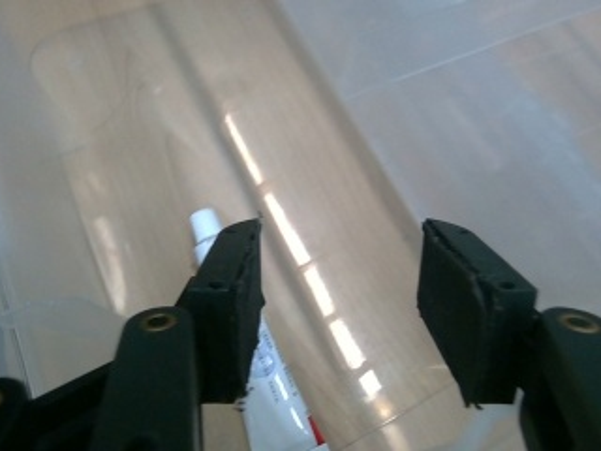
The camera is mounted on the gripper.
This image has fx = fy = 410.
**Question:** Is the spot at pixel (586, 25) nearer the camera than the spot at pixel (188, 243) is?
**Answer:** No

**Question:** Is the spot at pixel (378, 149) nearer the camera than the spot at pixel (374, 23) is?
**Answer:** Yes

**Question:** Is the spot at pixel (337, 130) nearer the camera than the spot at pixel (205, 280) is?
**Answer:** No

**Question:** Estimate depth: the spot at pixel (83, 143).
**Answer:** Roughly 9.5 in.

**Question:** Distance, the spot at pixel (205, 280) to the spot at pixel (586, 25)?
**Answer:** roughly 14.7 in

